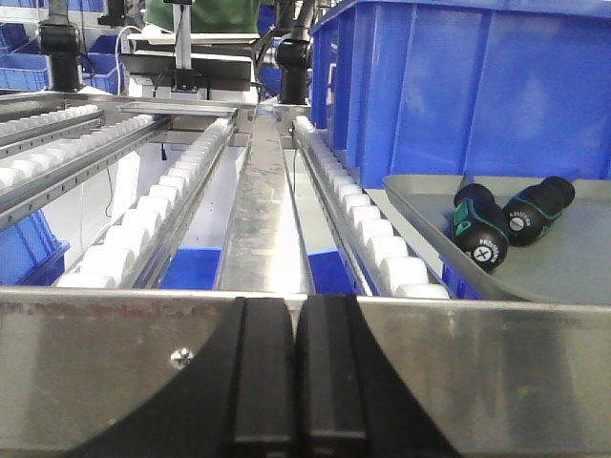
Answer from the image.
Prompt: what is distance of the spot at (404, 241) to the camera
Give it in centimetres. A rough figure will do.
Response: roughly 31 centimetres

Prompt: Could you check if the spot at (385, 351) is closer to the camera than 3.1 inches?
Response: nope

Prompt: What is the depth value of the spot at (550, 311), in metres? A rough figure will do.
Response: roughly 0.18 metres

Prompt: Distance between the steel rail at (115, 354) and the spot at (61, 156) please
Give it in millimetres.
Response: roughly 424 millimetres

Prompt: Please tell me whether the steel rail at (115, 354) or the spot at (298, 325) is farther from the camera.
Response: the steel rail at (115, 354)

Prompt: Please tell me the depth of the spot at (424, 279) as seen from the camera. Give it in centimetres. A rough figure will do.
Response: roughly 26 centimetres

